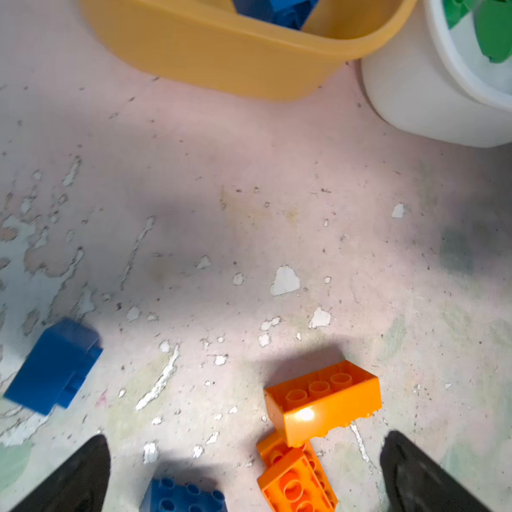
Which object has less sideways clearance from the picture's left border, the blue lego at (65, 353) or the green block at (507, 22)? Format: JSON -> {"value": "the blue lego"}
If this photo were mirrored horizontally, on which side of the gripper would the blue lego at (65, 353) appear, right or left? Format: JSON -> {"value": "right"}
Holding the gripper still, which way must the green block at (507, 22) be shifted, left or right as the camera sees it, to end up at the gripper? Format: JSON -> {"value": "left"}
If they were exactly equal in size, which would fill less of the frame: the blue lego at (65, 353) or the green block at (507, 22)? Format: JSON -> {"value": "the green block"}
